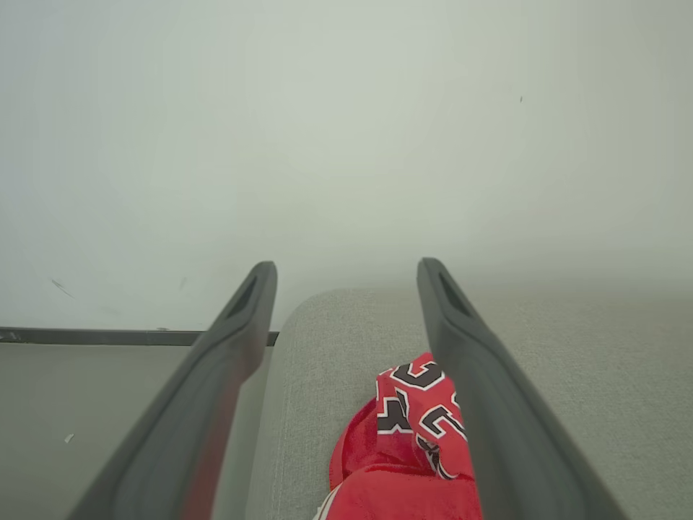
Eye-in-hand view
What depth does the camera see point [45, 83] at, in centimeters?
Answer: 49.2 cm
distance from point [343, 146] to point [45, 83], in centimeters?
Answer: 45.8 cm
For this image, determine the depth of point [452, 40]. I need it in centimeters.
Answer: 49.8 cm
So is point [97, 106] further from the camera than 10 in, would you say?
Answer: yes
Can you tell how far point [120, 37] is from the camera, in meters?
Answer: 0.468 m
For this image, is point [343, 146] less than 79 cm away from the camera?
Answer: yes
